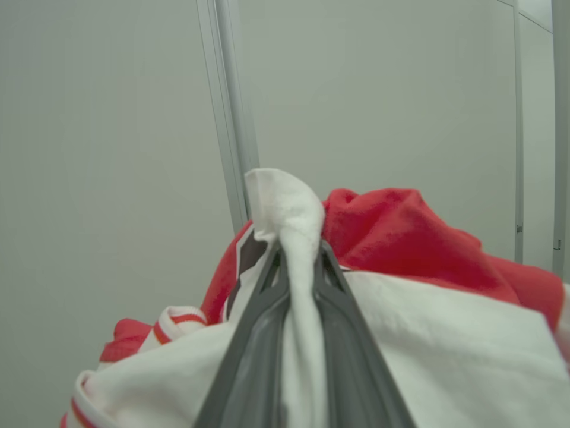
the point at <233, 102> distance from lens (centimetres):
49.9
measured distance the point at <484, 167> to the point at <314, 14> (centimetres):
68.8
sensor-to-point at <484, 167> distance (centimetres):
85.9
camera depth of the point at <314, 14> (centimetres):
54.1
